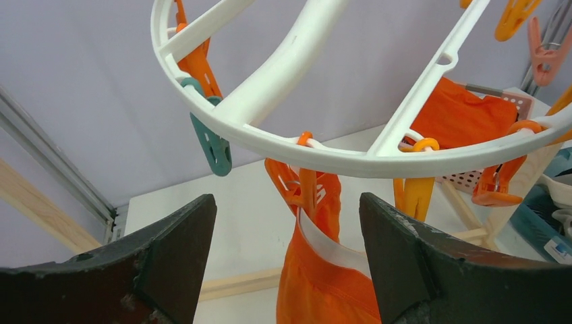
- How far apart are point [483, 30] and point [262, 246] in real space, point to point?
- 0.711m
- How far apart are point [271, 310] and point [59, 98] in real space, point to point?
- 0.539m
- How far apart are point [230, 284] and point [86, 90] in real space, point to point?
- 0.440m
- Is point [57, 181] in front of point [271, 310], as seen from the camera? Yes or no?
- no
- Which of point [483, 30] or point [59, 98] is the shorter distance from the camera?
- point [59, 98]
